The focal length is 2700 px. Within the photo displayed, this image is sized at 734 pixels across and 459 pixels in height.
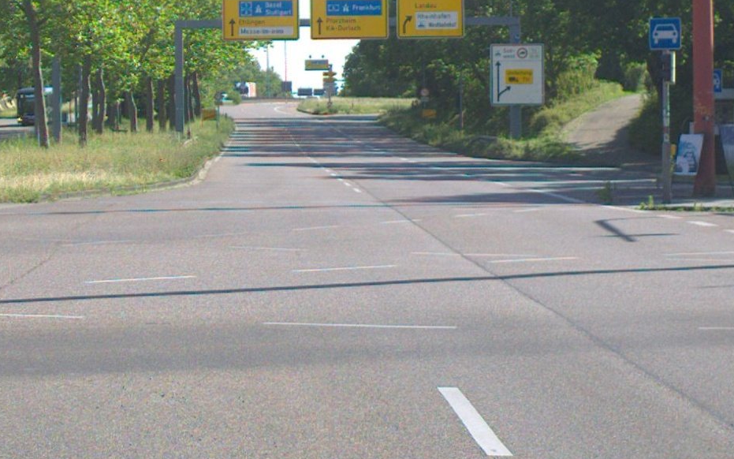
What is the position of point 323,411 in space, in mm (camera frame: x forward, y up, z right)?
(14406, -960, -230)

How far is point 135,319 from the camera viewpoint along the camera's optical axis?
67.4 ft

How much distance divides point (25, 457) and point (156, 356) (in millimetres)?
5132

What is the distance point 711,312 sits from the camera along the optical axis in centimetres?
2151

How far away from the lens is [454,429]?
13706mm

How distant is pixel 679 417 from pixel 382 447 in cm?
208

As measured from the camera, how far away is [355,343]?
1882 centimetres

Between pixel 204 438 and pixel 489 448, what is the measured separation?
1391mm

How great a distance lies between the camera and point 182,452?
42.3ft

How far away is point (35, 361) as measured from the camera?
56.2ft

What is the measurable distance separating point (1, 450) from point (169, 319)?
800cm

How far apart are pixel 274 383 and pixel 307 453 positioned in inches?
128

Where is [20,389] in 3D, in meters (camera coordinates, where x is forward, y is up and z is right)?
(15.42, -0.92, -1.99)

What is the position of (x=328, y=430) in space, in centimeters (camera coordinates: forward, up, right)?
(1363, -100, -20)

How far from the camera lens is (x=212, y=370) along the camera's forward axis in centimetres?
1669

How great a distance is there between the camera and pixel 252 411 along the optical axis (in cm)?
1441

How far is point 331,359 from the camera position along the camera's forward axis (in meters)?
17.5
